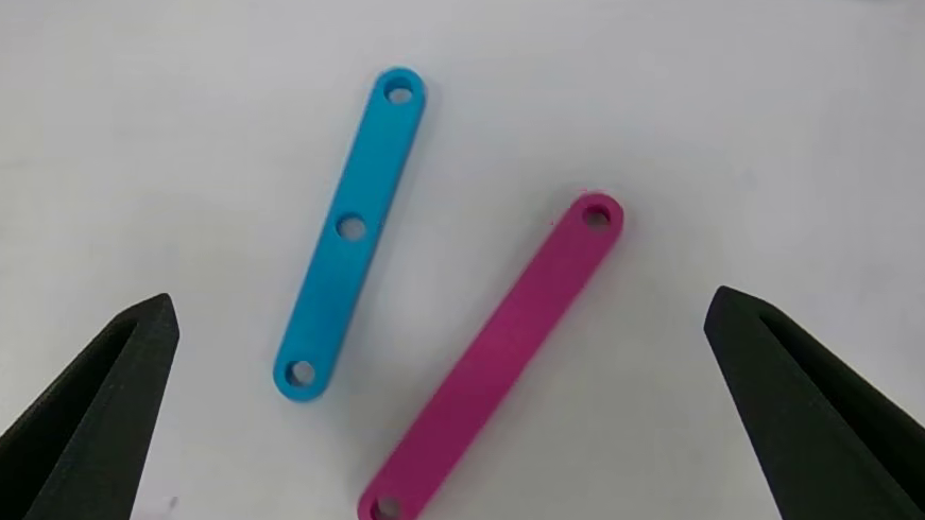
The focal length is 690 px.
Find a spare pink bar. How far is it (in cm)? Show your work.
Position in the image: (492, 361)
Edge pixels: (467, 348), (514, 382)
Span in pixels = √((514 − 467)² + (382 − 348)²) = 58 px
Physical span ≈ 1.7 cm
Depth = focal length × physical span ÷ span in pixels = 690 × 1.7 ÷ 58 = 20.2 cm
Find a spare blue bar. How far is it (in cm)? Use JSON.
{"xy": [348, 231], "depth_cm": 23.0}
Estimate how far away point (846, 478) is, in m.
0.087
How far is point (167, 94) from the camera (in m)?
0.252
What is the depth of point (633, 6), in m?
0.237
